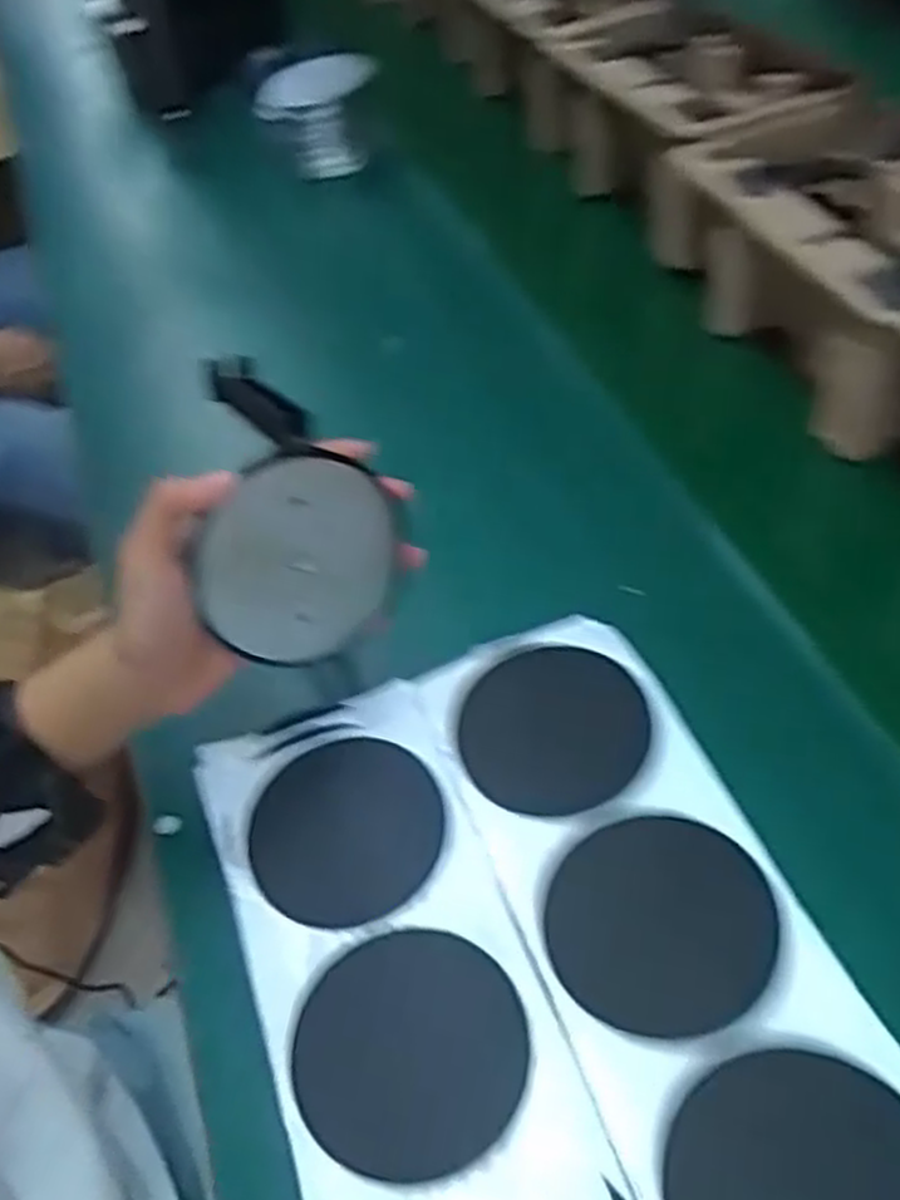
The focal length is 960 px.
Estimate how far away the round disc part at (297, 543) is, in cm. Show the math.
Endpoints: (308, 446), (307, 666)
Physical span ~ 9.8 cm
Apparent span = sqrt((308 - 307)**2 + (666 - 446)**2) = 220 px
Distance = focal length * physical span / apparent span = 960 * 9.8 / 220 = 42.8 cm
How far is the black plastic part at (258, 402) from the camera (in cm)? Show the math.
Endpoints: (212, 359), (306, 445)
Physical span ~ 5.9 cm
Apparent span = sqrt((306 - 212)**2 + (445 - 359)**2) = 127 px
Distance = focal length * physical span / apparent span = 960 * 5.9 / 127 = 44.6 cm
